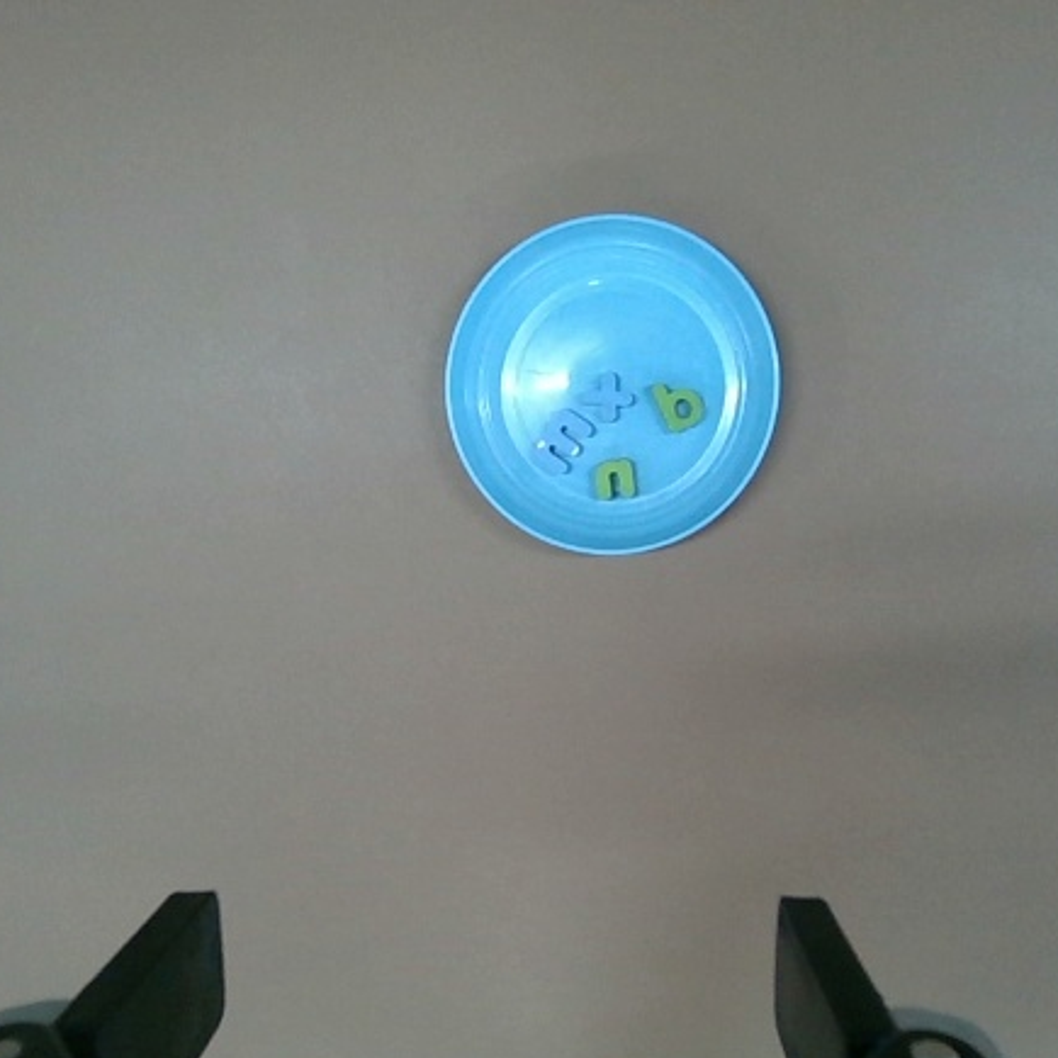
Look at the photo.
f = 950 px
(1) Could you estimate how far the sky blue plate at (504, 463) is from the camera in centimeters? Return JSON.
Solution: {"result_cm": 58.6}
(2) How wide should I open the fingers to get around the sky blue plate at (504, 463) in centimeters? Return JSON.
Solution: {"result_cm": 20.0}
